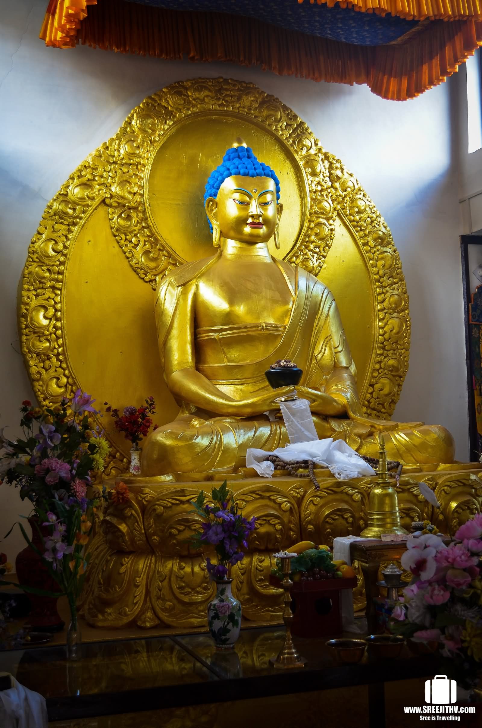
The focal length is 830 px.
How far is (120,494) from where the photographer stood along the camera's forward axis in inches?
149

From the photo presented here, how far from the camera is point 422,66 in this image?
545 cm

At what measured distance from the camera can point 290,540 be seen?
4035 mm

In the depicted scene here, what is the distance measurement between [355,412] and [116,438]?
1.51m

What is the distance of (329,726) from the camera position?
294 cm

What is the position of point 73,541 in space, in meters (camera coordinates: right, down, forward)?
(-0.66, 0.70, 3.26)

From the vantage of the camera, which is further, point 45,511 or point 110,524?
point 110,524

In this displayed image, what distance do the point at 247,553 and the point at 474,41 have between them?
337 centimetres

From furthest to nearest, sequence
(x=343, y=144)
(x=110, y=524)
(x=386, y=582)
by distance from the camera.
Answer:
1. (x=343, y=144)
2. (x=110, y=524)
3. (x=386, y=582)

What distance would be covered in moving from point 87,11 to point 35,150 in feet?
3.08

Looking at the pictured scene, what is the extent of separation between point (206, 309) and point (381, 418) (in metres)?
1.55

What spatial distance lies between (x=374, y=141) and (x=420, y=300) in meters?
1.24

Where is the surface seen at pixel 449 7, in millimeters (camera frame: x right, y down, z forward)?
(1139, -1944, 4512)

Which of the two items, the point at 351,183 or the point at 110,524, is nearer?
the point at 110,524

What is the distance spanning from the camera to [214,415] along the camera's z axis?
496 cm

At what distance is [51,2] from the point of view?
4746 millimetres

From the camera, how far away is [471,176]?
627 centimetres

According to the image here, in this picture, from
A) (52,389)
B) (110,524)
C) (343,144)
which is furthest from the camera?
(343,144)

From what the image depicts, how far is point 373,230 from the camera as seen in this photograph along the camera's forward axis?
19.5 ft

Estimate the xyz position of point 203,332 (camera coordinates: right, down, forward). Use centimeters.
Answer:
(-24, -20, 527)

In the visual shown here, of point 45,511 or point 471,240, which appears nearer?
point 45,511

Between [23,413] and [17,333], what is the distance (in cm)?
50

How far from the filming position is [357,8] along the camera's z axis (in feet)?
14.8
